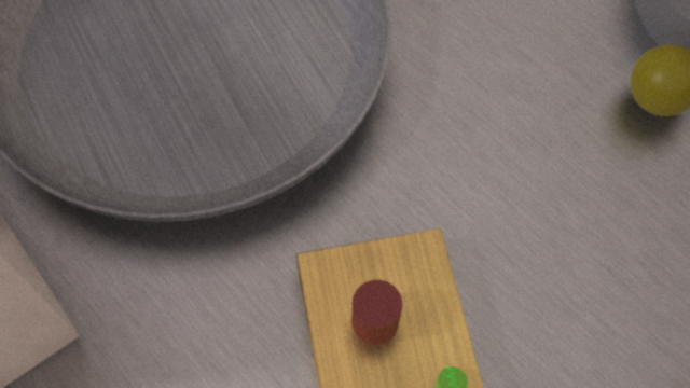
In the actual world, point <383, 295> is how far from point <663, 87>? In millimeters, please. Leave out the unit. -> 148
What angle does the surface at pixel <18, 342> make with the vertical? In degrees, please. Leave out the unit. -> 0
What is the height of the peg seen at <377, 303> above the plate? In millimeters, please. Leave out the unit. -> 20
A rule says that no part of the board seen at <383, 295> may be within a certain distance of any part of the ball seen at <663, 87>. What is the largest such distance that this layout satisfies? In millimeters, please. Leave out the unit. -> 105
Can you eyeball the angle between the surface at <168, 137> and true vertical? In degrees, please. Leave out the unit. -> 90
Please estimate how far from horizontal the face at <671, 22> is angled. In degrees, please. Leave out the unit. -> 90
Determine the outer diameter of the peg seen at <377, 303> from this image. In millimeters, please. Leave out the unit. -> 17
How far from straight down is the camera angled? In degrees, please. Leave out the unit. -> 26
